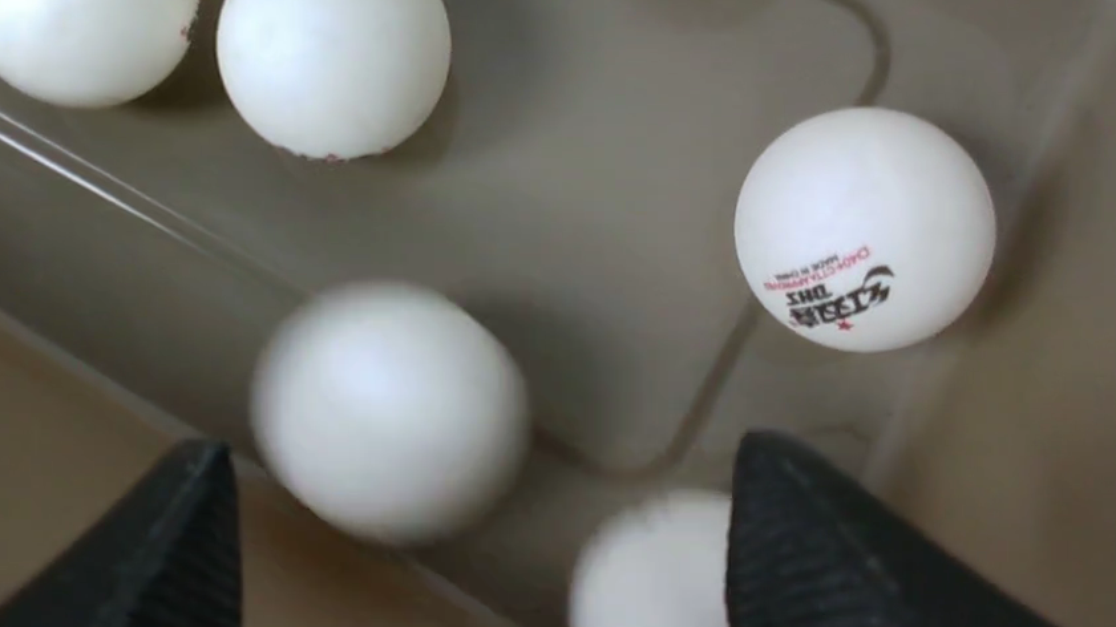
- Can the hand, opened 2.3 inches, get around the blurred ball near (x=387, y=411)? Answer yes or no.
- yes
